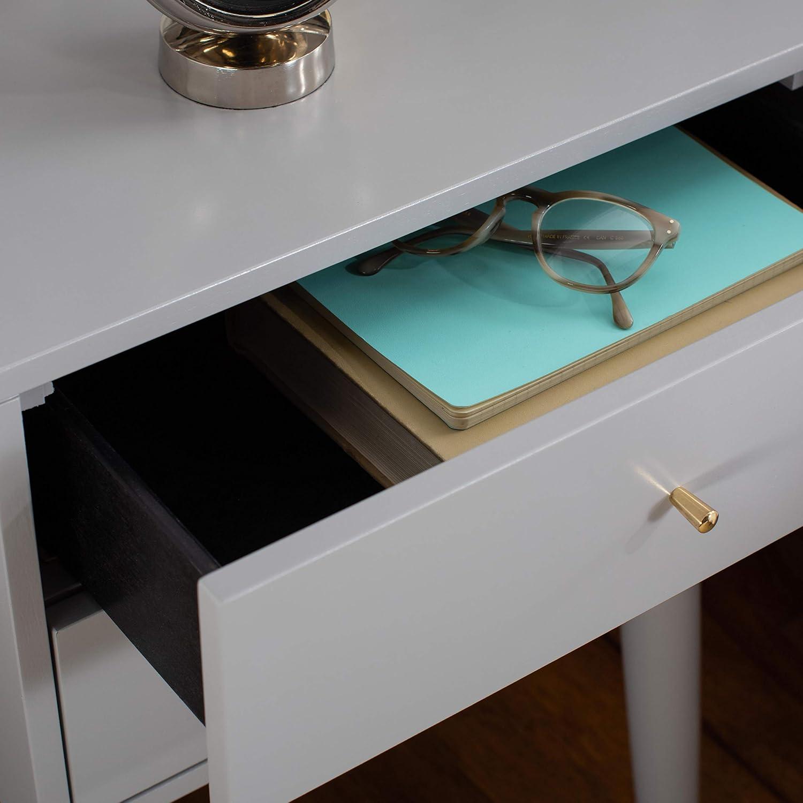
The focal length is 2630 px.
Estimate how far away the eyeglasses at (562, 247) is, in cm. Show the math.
Endpoints: (348, 265), (632, 323)
True span ≈ 12.0 cm
Span in pixels = √((632 - 348)² + (323 - 265)²) = 290 px
Distance from the camera = focal length · true span / span in pixels = 2630 · 12.0 / 290 = 108.8 cm
